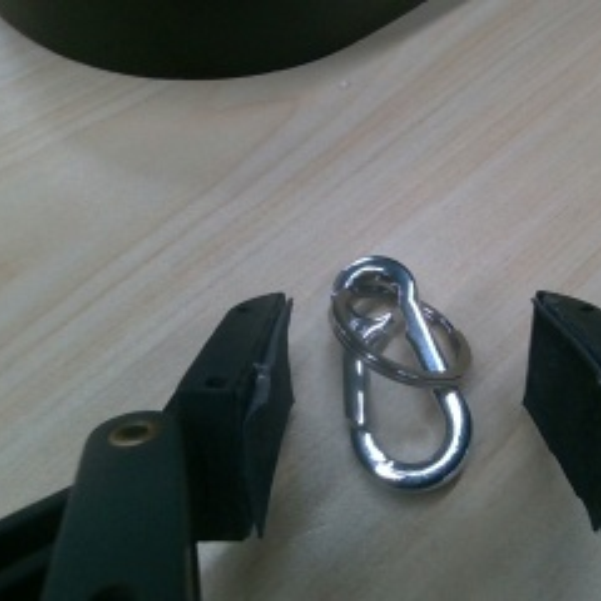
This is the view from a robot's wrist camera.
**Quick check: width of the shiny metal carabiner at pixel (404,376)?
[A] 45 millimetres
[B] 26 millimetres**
B

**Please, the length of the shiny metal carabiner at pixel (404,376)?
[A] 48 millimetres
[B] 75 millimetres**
A

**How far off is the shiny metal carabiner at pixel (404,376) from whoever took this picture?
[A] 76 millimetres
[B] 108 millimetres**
B

